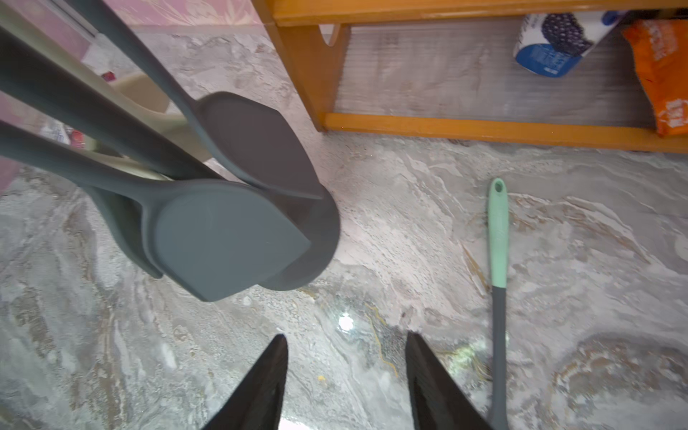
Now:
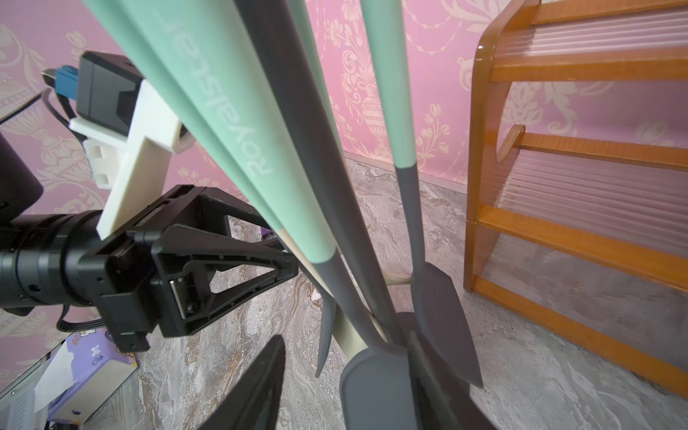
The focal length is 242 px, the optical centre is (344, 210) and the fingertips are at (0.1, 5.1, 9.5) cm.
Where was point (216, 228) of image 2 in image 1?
out of view
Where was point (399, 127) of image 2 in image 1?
out of view
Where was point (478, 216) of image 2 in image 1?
[272, 12]
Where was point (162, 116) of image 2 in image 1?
out of view
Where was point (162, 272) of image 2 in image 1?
out of view
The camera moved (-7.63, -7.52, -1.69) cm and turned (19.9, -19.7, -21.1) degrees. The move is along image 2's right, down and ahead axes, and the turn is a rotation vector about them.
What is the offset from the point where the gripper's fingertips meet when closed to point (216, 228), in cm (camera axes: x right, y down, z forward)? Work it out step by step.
Match in image 1: out of view, so can't triangulate
Estimated depth ~ 19.2 cm
Right of the camera = (x - centre x) * depth / focal length = (216 - 344) * 19.2 / 242 = -10.2 cm
Down from the camera = (y - centre y) * depth / focal length = (228 - 210) * 19.2 / 242 = 1.4 cm
From the fingertips = (right, down, depth) - fingertips = (-10.2, 1.4, 19.2) - (0.1, 5.1, 9.5) = (-10.3, -3.7, 9.7) cm
Between the fingers? no
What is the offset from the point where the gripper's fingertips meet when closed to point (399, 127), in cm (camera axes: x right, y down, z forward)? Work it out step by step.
Match in image 1: out of view, so can't triangulate
Estimated depth ~ 9.0 cm
Right of the camera ~ 2.0 cm
Down from the camera ~ -2.9 cm
From the fingertips = (right, down, depth) - fingertips = (2.0, -2.9, 9.0) - (0.1, 5.1, 9.5) = (1.9, -8.0, -0.5) cm
Between the fingers? no
